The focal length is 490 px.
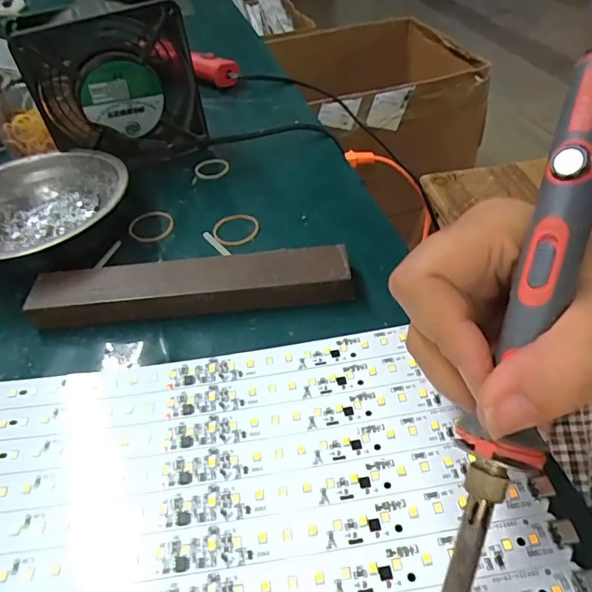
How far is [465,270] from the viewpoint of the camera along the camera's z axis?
163 mm

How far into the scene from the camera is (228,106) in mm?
502

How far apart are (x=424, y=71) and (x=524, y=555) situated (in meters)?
1.31

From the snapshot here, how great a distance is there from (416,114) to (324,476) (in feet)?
2.96

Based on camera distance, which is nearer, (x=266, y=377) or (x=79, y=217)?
(x=266, y=377)

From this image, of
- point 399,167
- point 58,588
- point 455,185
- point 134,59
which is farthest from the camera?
point 455,185

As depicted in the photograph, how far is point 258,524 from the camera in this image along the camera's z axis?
197 mm

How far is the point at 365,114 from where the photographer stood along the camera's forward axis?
931mm

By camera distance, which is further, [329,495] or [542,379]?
[329,495]

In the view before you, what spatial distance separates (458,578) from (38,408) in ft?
0.66

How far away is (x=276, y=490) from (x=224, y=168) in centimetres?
28.1

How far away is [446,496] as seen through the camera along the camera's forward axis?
196 mm

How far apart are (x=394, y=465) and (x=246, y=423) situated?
70mm

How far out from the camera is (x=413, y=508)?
0.637ft

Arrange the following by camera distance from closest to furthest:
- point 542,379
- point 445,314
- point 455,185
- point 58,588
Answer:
point 542,379, point 445,314, point 58,588, point 455,185

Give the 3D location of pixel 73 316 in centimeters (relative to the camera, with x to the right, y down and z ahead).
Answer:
(-13.1, 1.2, 28.8)

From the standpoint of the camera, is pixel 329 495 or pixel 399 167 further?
pixel 399 167

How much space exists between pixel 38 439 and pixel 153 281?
10.6 centimetres

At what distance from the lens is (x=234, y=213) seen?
363mm

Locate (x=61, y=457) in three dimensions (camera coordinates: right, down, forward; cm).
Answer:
(-10.7, 7.4, 22.3)

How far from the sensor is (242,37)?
66.7cm

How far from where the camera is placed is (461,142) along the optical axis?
1.06 metres

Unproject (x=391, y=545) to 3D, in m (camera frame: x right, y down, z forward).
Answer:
(0.036, 0.094, 0.186)
